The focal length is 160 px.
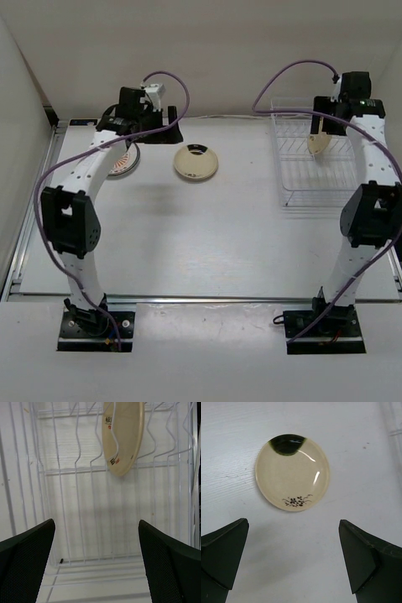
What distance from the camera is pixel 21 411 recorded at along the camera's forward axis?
1.058 ft

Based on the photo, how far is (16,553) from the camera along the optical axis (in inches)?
3.29

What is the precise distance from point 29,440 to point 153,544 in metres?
0.32

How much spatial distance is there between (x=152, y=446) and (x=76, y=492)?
0.18 m

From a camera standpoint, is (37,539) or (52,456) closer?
(37,539)

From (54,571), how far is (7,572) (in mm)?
321

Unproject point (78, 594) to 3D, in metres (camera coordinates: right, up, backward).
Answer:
(-0.051, -0.212, -0.374)

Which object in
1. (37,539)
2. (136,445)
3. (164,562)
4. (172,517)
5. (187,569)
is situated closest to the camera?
(187,569)

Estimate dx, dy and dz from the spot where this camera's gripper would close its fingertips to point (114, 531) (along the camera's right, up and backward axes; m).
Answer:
(0.034, -0.044, -0.206)

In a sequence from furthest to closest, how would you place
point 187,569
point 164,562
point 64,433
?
point 64,433 > point 164,562 > point 187,569

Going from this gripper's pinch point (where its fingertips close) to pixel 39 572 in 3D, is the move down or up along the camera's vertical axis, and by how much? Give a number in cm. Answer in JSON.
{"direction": "down", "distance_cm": 3.0}

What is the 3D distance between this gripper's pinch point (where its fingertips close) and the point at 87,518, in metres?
0.20

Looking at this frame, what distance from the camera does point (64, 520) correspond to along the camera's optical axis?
0.35 m

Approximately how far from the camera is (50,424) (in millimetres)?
326

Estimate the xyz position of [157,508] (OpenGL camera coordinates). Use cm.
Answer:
(12.2, -1.2, -35.0)

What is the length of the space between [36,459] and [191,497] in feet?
1.10

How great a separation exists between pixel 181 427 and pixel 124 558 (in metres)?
0.30

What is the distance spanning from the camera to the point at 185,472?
34.1 cm

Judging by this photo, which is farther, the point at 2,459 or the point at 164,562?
the point at 2,459

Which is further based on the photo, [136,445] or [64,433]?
[64,433]

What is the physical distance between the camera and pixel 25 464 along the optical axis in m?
0.34

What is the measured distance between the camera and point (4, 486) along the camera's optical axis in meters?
0.34

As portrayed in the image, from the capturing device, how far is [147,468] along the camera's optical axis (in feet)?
1.11

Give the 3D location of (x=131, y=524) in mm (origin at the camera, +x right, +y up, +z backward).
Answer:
(67, -49, -354)

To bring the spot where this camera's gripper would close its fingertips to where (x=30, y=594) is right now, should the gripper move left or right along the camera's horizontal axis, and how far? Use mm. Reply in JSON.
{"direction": "left", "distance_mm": 40}

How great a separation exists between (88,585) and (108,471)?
26.0cm

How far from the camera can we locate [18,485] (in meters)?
0.34
